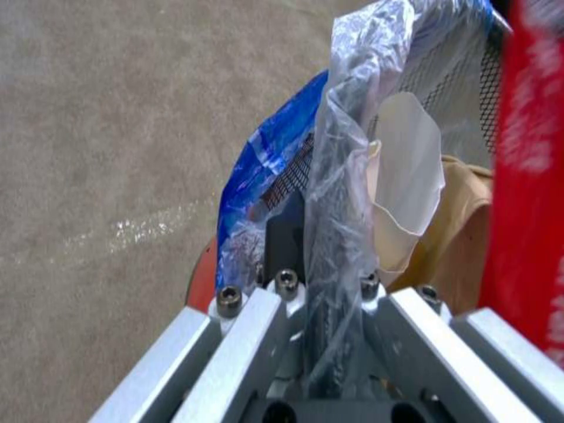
Seen from the camera, which is farther off, the point at (110, 279) or the point at (175, 56)? Answer in JSON.
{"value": "point at (175, 56)"}
Which is farther from the spot the photo was taken from, the point at (184, 179) or the point at (16, 364)? Answer in JSON.
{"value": "point at (184, 179)"}
Range to the point at (153, 35) (cm)? Answer in JSON.
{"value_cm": 72.3}
Compare the depth of the point at (90, 135) and the point at (300, 27). Which is farther? Answer in JSON.
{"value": "point at (300, 27)"}
